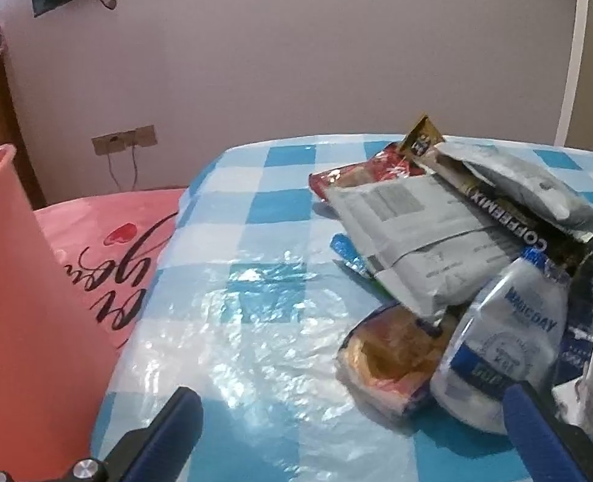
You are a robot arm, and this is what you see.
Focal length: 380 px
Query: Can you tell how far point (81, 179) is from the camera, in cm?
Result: Around 165.3 cm.
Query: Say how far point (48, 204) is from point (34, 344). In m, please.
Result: Around 2.045 m.
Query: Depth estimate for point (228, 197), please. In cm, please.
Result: Around 36.3 cm.
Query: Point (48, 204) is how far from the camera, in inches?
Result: Around 69.0 in.
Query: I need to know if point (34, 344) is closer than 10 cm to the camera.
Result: No.
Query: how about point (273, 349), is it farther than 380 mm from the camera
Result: No.
